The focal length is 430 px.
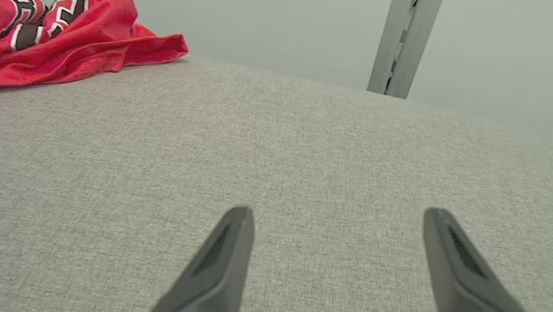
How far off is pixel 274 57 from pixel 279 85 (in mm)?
344

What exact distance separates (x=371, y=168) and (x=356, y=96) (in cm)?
14.9

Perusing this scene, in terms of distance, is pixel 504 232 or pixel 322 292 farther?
pixel 504 232

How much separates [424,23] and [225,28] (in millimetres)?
327

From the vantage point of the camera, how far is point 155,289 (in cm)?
19.7

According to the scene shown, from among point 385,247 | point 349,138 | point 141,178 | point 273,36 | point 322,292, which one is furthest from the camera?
point 273,36

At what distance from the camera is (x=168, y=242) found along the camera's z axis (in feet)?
0.726

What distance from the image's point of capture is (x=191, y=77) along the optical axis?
1.293 feet

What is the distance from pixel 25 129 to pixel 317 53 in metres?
0.527

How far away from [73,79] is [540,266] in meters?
0.361

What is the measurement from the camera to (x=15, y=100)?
31.6cm

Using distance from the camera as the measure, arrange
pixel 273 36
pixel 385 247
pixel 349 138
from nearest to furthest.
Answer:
pixel 385 247 < pixel 349 138 < pixel 273 36

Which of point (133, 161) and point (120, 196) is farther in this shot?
point (133, 161)

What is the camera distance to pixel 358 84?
0.754 metres

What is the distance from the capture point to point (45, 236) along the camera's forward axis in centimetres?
21.6

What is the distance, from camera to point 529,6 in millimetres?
665

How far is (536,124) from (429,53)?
0.268 meters

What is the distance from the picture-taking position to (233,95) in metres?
0.372

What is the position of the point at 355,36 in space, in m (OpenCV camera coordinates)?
(0.133, -0.199, 0.714)

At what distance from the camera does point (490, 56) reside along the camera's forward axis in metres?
0.713

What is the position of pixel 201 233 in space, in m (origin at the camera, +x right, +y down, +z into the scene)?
(-0.039, 0.042, 0.229)

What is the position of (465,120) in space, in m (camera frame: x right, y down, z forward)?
(0.197, -0.038, 0.427)

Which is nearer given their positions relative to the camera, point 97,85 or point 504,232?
point 504,232
